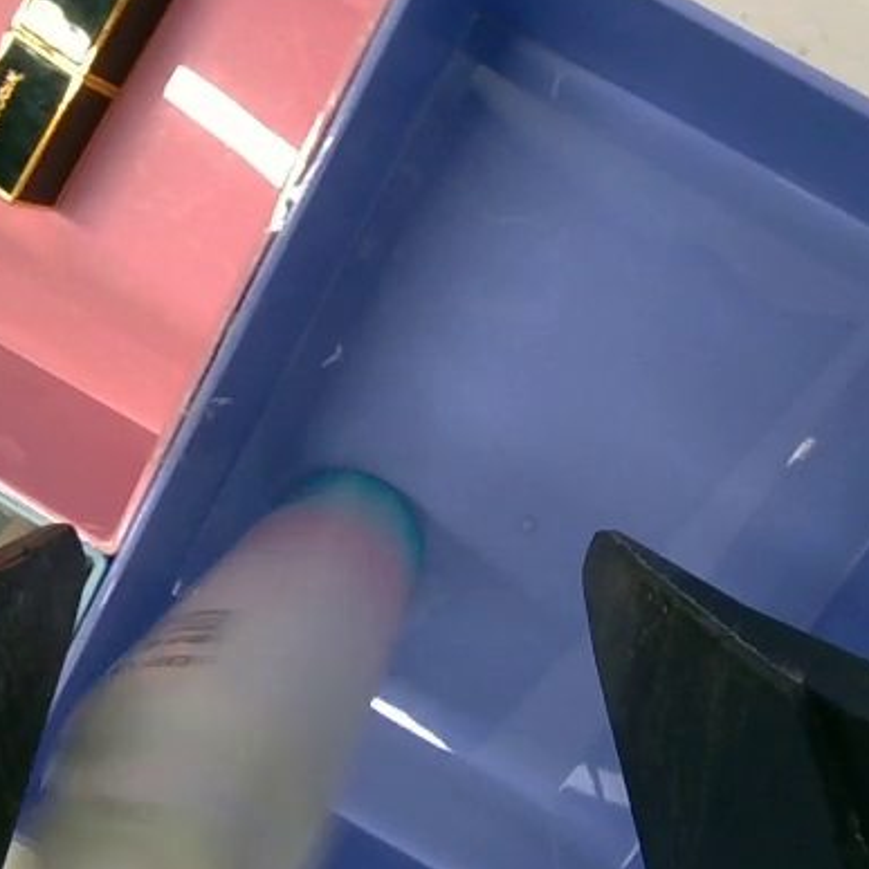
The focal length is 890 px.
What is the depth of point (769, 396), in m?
0.226
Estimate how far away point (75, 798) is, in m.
0.117
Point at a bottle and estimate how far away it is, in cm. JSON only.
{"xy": [200, 766], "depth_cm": 11.9}
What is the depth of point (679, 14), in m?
0.150
